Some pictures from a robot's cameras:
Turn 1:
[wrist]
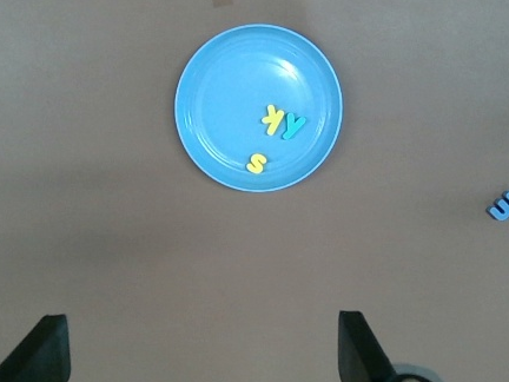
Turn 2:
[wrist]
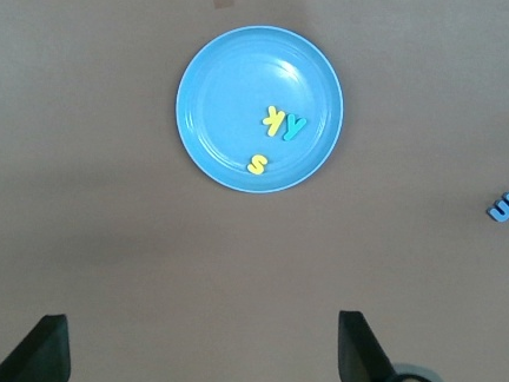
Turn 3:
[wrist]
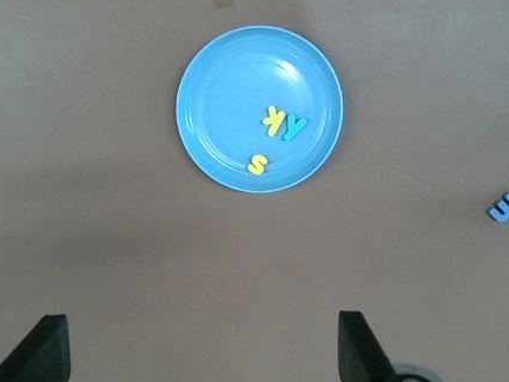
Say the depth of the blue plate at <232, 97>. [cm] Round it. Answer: 56 cm
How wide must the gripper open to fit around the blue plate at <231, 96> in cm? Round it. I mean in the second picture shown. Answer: 20 cm
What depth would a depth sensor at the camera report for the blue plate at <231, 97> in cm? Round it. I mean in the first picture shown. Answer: 55 cm
